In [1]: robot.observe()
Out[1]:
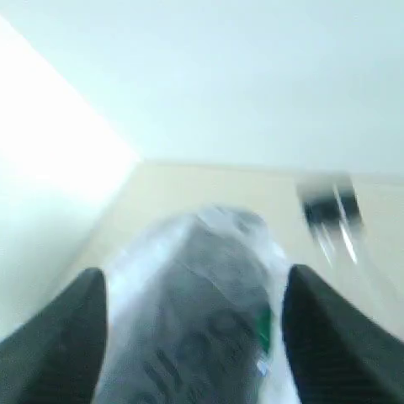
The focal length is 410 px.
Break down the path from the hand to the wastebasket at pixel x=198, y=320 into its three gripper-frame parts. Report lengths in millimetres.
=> Right: 5 mm, down: 210 mm, forward: 254 mm
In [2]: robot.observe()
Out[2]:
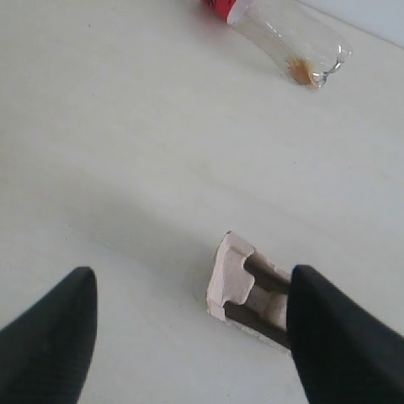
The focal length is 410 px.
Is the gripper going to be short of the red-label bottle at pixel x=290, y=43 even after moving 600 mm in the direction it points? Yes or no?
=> No
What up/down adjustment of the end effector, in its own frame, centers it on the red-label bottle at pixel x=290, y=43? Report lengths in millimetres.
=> Up: 58 mm
